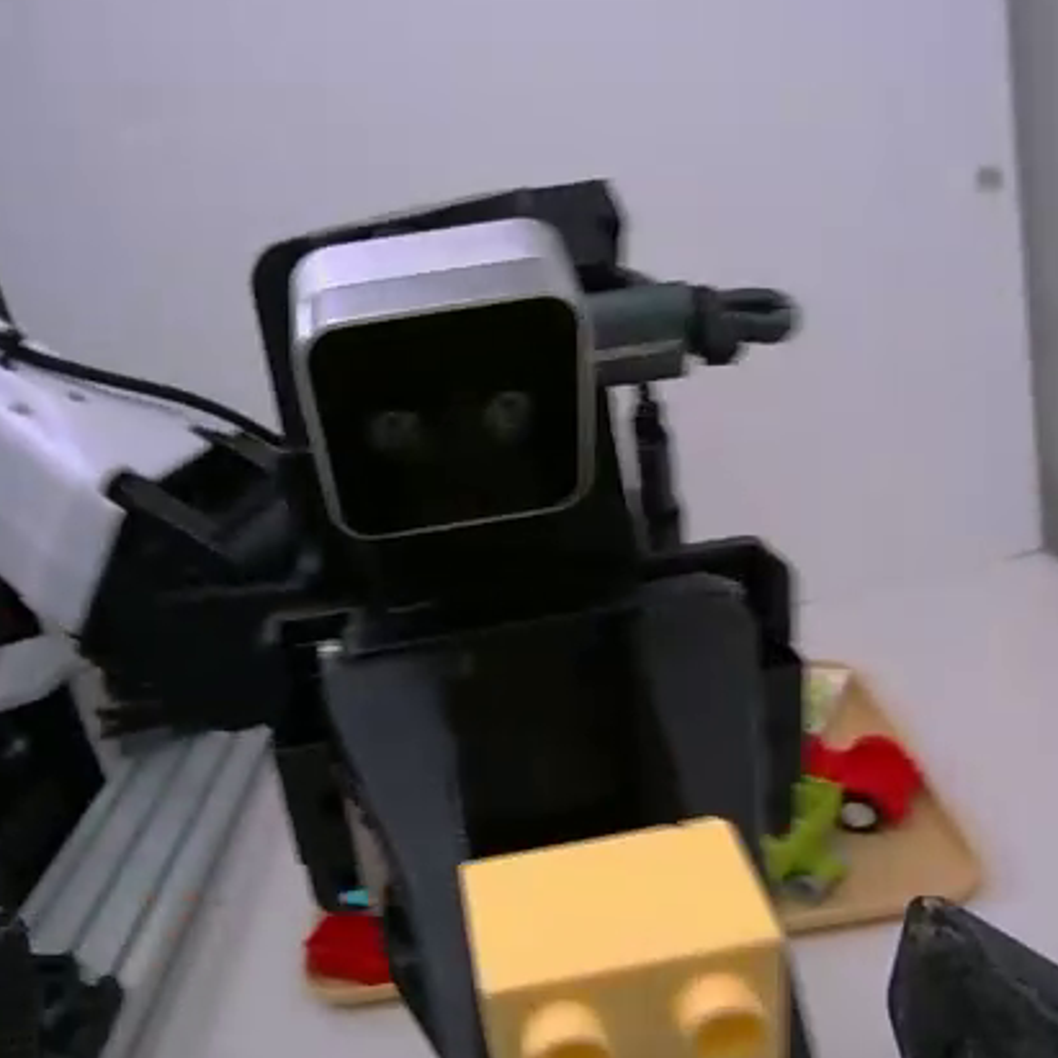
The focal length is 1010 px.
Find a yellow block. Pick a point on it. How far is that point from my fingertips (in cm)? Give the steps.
Where the fingertips would meet: at (460, 958), depth ≈ 9.5 cm
Yellow block: at (631, 989), depth ≈ 10.2 cm
Ahead = object depth - fingertip depth = 10.2 - 9.5 = 0.7 cm
Right of the fingertips ≈ 1.7 cm
Down from the fingertips ≈ 0.6 cm
Straight-line distance = √(ahead² + right² + down²) = √(0.7² + 1.7² + 0.6²) = 1.9 cm
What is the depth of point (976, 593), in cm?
80.6
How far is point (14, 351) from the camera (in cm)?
30.1
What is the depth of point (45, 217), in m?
0.782
